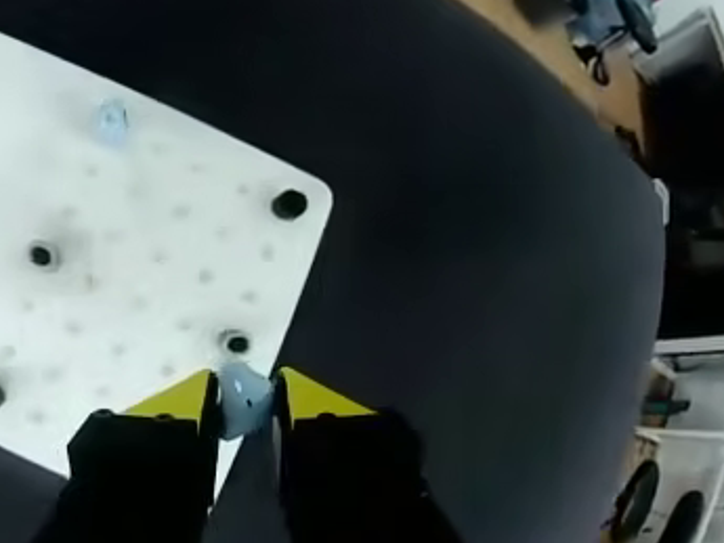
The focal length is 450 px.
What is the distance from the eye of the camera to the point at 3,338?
127 mm

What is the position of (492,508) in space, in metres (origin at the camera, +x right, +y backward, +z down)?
(0.091, -0.252, 0.154)

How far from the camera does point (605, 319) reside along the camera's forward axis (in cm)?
32.5

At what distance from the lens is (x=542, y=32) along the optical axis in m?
1.64

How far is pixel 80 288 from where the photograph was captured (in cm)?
14.4

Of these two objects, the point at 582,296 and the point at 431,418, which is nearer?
the point at 431,418

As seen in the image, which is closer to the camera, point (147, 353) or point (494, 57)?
point (147, 353)

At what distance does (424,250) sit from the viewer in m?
0.23

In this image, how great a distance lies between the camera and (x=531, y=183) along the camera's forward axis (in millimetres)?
286

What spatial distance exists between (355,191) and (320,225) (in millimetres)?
30

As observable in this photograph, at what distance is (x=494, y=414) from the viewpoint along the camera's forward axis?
0.25 meters

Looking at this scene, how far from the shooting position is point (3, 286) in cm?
12.8

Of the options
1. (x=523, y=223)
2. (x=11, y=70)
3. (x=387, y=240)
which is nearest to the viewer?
(x=11, y=70)

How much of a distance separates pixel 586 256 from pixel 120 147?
1.045 ft

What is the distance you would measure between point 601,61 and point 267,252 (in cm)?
228.8

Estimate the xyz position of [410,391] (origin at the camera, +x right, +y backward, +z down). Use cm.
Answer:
(2.6, -22.3, 6.1)

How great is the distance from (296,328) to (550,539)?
0.29 metres
